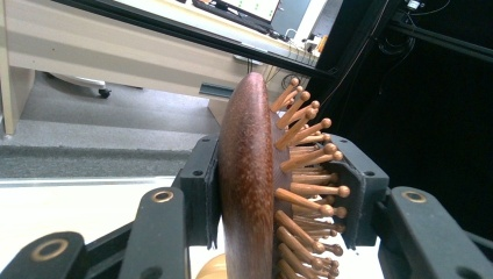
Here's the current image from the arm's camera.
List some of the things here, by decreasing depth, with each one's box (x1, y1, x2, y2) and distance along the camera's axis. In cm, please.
- black keyboard: [193, 0, 270, 34]; 134.7 cm
- beige desk: [115, 0, 302, 60]; 108.9 cm
- beige desk: [0, 0, 305, 135]; 96.2 cm

